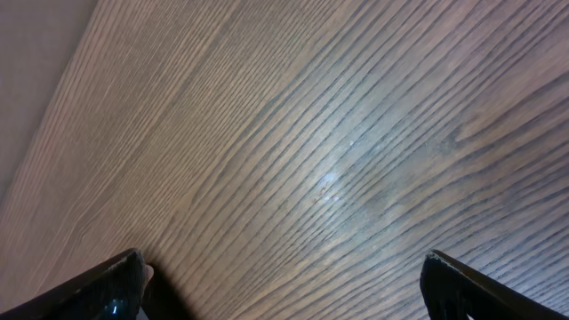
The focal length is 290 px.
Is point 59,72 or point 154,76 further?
point 59,72

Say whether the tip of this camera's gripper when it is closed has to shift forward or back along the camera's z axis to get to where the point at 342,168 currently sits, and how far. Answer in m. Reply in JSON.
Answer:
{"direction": "forward", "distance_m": 0.131}

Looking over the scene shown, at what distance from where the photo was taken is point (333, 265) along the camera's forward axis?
0.23m

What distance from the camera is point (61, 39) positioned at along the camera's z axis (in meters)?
0.34

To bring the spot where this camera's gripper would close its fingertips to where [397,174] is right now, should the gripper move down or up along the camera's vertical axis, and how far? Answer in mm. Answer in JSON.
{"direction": "up", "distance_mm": 23}

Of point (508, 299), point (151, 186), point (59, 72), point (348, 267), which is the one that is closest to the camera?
point (508, 299)

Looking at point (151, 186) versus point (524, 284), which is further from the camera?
point (151, 186)

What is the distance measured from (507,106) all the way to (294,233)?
17.6 centimetres

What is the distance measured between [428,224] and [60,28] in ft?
1.43

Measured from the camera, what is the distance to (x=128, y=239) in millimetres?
339

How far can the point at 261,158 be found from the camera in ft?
0.84

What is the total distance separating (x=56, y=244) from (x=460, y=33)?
0.53 meters

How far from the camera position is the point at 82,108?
1.175 ft

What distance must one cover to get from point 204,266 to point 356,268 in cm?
15.4

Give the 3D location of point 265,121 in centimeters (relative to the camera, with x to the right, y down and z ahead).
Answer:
(-1.4, -3.3, 25.1)

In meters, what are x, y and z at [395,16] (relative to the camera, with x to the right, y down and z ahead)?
(0.080, -0.100, 0.201)

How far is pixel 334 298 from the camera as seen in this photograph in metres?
0.24

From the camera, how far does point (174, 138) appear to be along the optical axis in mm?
297

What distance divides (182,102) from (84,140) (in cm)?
16.9

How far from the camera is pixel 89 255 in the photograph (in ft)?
1.23

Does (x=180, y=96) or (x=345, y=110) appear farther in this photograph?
(x=180, y=96)

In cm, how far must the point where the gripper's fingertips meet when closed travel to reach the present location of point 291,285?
17.6

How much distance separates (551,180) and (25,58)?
1.664ft

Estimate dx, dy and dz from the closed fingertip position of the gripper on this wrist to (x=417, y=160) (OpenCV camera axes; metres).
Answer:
(0.096, -0.034, 0.108)

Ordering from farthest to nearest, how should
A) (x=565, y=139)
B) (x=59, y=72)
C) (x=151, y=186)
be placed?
(x=59, y=72) → (x=151, y=186) → (x=565, y=139)

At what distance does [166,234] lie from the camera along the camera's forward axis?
312 millimetres

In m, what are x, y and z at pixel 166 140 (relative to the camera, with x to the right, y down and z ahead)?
(-0.121, -0.019, 0.301)
